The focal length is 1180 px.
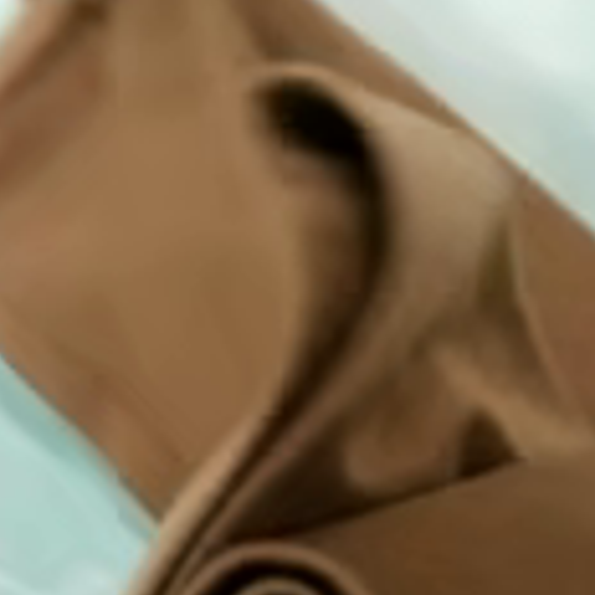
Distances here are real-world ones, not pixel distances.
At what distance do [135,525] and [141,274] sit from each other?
9.2cm

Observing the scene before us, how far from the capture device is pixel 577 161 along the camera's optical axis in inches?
13.63

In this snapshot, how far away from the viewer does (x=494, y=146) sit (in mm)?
358

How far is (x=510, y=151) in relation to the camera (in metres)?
0.356

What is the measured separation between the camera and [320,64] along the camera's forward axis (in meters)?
0.383

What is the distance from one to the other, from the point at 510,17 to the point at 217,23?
0.311 feet

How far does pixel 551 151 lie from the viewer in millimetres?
350

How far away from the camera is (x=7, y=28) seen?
1.477ft

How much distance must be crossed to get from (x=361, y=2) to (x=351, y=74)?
0.023 m

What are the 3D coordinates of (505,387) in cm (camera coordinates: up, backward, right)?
(-2.5, -33.1, 5.6)

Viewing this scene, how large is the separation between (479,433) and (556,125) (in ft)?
0.297

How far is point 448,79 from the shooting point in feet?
1.203

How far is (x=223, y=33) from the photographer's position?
39.7 cm

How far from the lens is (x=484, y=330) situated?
0.335 m

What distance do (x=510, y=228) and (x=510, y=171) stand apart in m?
0.019

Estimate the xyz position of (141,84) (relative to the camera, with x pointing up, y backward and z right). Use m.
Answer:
(0.073, -0.413, -0.054)

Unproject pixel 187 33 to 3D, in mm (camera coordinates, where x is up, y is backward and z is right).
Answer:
(88, -405, -37)
